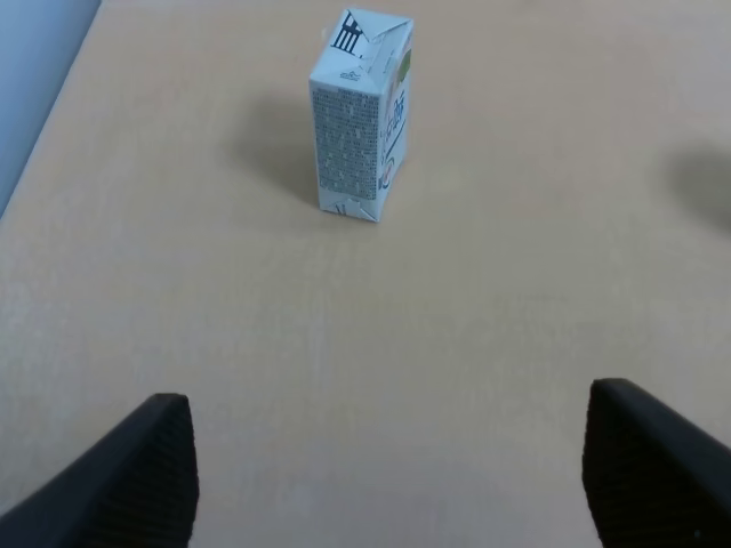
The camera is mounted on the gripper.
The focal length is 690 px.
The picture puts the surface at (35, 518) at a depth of 8.1 cm.
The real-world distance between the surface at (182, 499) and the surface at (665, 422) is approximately 7.5 cm.
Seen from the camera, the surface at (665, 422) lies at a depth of 9.9 cm.
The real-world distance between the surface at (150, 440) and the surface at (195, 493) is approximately 2.6 cm.
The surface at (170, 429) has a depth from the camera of 10.7 cm.
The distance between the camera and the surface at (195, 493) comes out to 12.2 cm.
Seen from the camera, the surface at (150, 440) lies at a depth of 10.0 cm.
